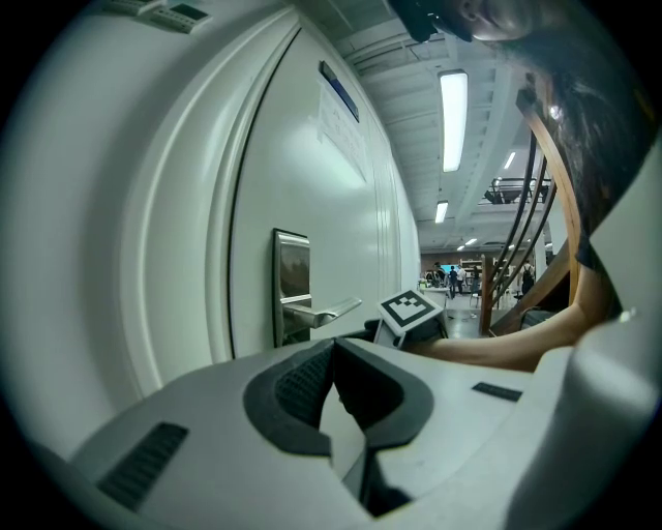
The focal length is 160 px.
Operator: Is the point at (x=310, y=217) set back farther from the camera than the point at (x=415, y=175)? Yes or no?
Robot: no
Operator: Is the point at (x=433, y=277) less than 4 feet away from where the picture was taken? Yes or no?
Robot: no
Operator: Give the depth of the point at (x=275, y=269) relative to the camera.
Robot: approx. 0.7 feet
Operator: Please report the distance between the lens and the point at (x=413, y=160).
Robot: approx. 5.8 feet
Operator: From the camera, how far is the point at (x=449, y=242)?
Robot: approx. 12.7 feet
Operator: depth of the point at (x=419, y=173)
Robot: approx. 6.6 feet
